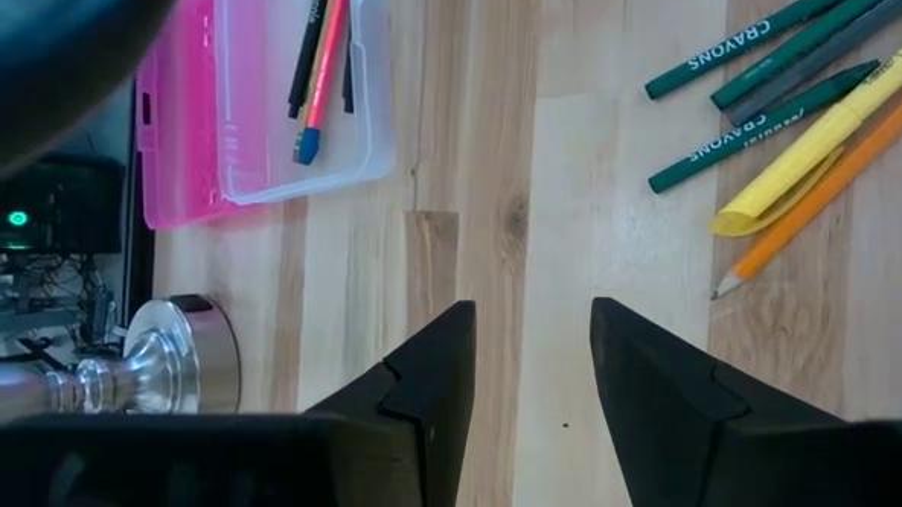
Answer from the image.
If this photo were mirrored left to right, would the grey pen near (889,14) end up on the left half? Yes
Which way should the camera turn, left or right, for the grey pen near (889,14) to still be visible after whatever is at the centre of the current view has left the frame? Right
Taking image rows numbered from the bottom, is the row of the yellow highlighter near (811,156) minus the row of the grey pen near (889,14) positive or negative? Negative
